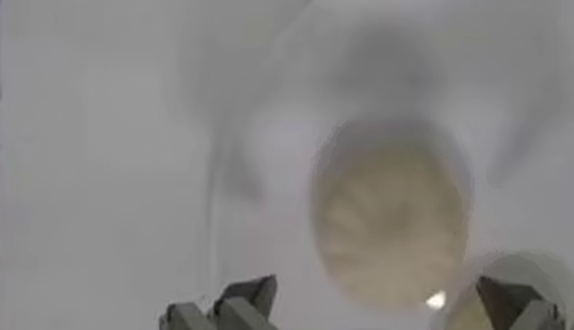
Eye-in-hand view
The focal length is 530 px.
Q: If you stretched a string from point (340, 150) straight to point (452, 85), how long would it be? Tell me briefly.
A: Looks like 68 millimeters.
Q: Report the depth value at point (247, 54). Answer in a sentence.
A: I'd estimate 287 millimeters.
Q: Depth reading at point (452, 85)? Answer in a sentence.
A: It's about 272 millimeters away.
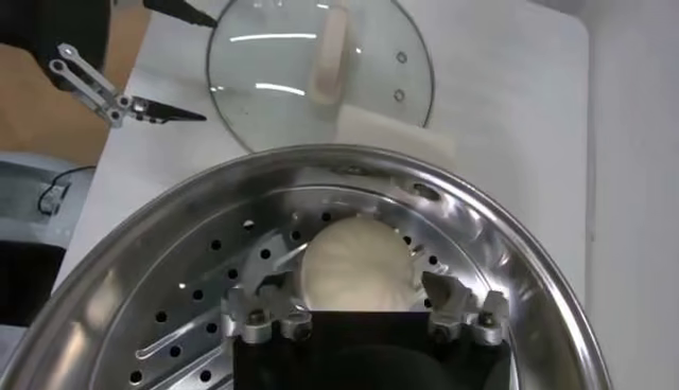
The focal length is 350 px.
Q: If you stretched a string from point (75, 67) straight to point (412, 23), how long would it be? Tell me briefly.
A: Looks like 383 millimeters.
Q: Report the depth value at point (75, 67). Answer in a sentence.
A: I'd estimate 255 millimeters.
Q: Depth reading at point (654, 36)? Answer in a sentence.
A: It's about 429 millimeters away.
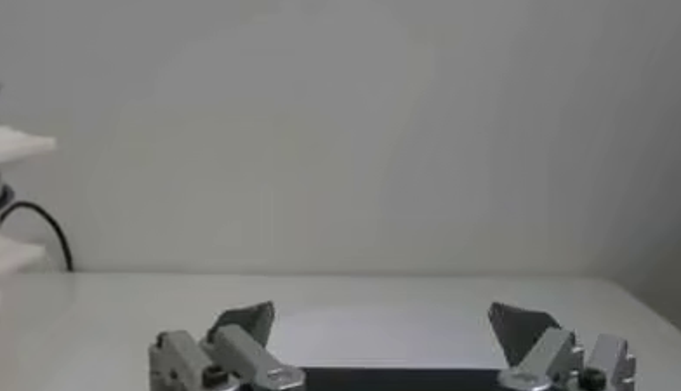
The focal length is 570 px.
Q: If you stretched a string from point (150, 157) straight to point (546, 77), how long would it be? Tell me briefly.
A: Looks like 450 millimeters.
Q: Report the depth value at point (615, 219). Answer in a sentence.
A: I'd estimate 659 millimeters.
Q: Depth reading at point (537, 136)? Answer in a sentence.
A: It's about 636 millimeters away.
